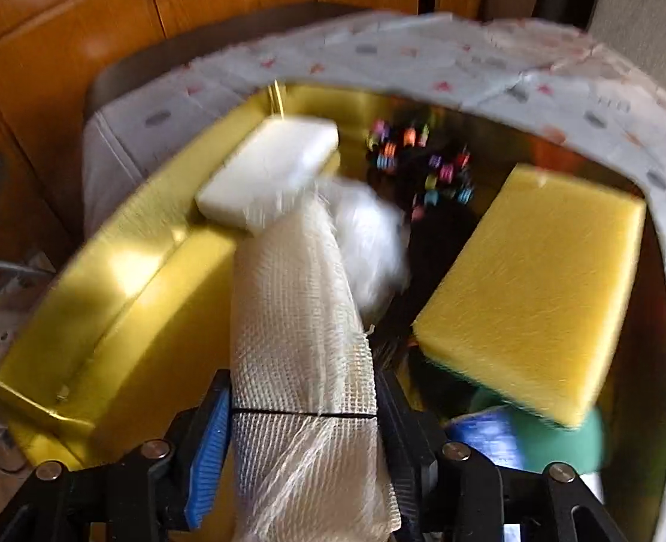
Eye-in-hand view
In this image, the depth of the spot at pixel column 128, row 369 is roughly 6.6 inches.
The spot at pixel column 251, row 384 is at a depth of 3.8 inches.
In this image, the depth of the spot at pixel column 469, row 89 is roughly 13.2 inches.
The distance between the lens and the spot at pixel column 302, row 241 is 4.2 inches.
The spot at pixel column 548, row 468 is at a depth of 2.6 inches.
